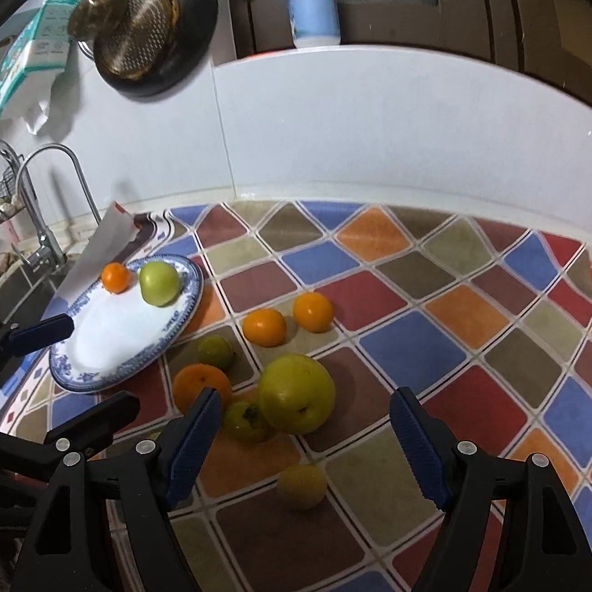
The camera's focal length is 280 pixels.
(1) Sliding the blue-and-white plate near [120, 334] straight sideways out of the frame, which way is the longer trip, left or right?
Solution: right
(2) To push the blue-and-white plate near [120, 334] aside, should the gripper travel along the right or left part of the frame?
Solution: left
